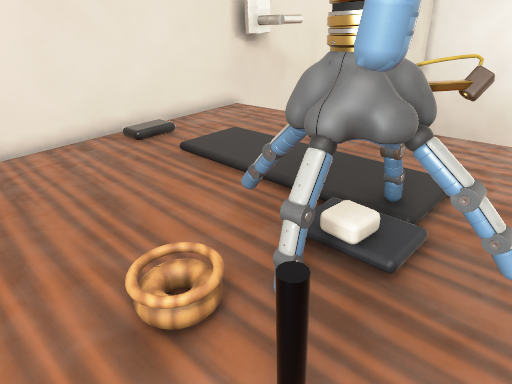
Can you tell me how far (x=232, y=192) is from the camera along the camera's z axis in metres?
0.540

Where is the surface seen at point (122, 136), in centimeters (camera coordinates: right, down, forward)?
(-31.4, -13.0, 83.6)

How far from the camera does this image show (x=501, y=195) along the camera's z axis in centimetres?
50.1

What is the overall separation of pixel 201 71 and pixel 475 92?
0.817 meters

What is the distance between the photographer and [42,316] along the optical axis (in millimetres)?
321

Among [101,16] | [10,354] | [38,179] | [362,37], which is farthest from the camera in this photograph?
[101,16]

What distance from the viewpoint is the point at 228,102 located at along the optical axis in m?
1.117

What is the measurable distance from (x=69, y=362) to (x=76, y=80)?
0.668 meters

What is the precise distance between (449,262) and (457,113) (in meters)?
2.428

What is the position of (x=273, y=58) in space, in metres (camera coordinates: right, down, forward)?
(0.060, -0.456, 1.216)

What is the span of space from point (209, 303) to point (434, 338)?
0.603 ft

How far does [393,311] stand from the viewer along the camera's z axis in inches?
12.25

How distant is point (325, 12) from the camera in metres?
1.363

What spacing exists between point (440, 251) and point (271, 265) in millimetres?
185

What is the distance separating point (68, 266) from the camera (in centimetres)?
38.7

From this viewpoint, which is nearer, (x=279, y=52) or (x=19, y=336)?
(x=19, y=336)

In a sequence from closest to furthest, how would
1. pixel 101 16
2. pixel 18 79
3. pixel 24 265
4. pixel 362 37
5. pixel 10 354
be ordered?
pixel 362 37 → pixel 10 354 → pixel 24 265 → pixel 18 79 → pixel 101 16

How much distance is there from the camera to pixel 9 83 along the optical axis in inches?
26.96

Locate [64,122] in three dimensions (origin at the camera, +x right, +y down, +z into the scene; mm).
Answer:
(-418, -152, 777)

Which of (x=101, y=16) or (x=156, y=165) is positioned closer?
(x=156, y=165)

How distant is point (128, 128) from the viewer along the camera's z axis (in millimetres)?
814

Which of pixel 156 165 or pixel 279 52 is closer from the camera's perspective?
pixel 156 165

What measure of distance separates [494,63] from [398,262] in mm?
2414
